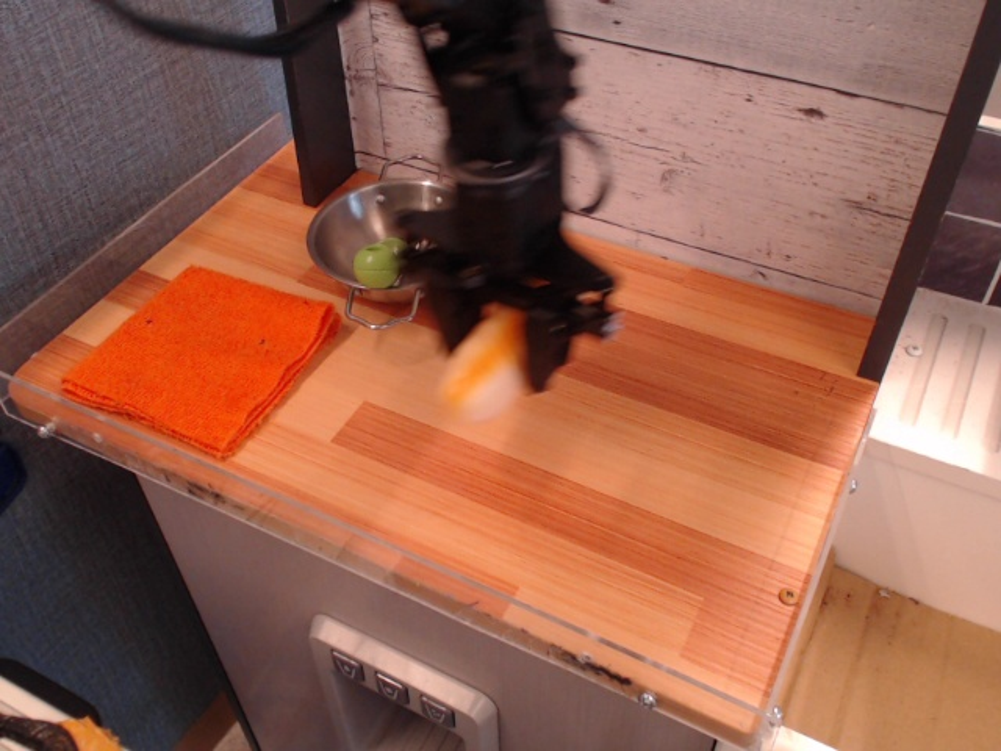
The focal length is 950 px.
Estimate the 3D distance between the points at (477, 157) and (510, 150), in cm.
1.4
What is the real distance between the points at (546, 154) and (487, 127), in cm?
3.9
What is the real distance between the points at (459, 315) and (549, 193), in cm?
7.5
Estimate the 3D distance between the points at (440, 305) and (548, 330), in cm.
5.4
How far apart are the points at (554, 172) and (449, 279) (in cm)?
6.5
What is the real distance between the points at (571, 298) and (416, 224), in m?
0.074
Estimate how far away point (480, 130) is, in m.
0.344
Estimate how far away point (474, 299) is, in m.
0.441
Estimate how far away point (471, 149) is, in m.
0.352
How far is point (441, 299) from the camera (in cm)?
41.2
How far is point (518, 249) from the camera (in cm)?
38.0
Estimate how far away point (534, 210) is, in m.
0.381
